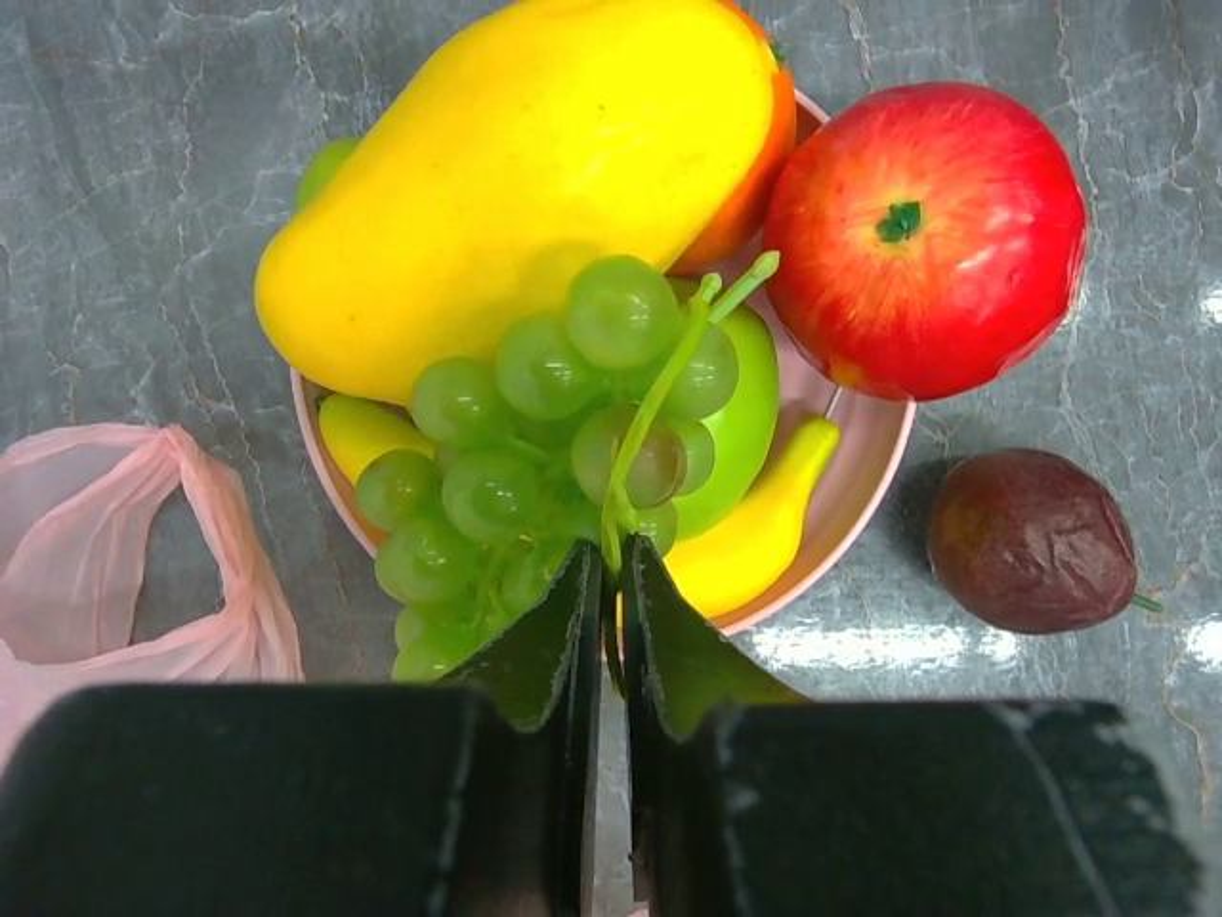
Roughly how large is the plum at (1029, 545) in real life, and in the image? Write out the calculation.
Physical size ~ 5.6 cm
Edge pixels: (1004, 449), (1052, 630)
Size in the image = sqrt((1052 - 1004)**2 + (630 - 449)**2) = 187 px
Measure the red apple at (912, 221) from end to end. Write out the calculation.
Physical size ~ 7.3 cm
Edge pixels: (841, 114), (1010, 367)
Size in the image = sqrt((1010 - 841)**2 + (367 - 114)**2) = 304 px
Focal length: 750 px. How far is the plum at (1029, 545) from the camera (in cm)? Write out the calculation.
Depth = focal length * physical size / size in the image = 750 * 5.6 / 187 = 22.5 cm
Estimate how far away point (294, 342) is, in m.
0.163
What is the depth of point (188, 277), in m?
0.263
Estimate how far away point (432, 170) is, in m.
0.144
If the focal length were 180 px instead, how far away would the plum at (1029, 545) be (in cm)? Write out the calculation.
Depth = focal length * physical size / size in the image = 180 * 5.6 / 187 = 5.4 cm
